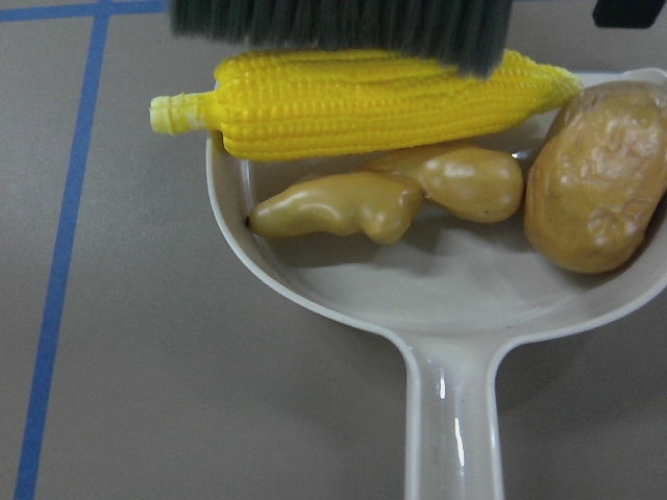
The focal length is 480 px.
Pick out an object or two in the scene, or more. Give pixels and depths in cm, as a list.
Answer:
- knobbly tan ginger (396, 192): 23.0 cm
- lumpy brown potato (594, 177): 20.5 cm
- bumpy yellow corn (365, 99): 21.6 cm

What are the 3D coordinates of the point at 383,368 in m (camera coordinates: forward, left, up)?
(0.241, -0.024, -0.057)

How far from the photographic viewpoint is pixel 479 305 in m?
0.241

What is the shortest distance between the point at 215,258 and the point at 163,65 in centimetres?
13.0

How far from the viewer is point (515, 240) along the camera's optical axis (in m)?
0.252

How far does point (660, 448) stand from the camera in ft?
0.739

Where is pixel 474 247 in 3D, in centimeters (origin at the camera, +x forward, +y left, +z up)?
(25.2, -7.3, 0.3)

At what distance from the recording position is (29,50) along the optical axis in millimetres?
305

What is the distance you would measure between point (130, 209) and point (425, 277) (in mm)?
167

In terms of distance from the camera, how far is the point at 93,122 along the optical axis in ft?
0.947

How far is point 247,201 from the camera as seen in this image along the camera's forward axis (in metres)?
0.253

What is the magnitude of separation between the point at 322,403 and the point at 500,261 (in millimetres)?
115

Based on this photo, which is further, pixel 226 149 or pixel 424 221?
pixel 424 221

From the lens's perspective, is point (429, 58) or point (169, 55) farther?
point (169, 55)

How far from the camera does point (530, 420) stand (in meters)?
0.232

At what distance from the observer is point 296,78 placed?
0.214m

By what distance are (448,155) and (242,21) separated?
0.110 meters
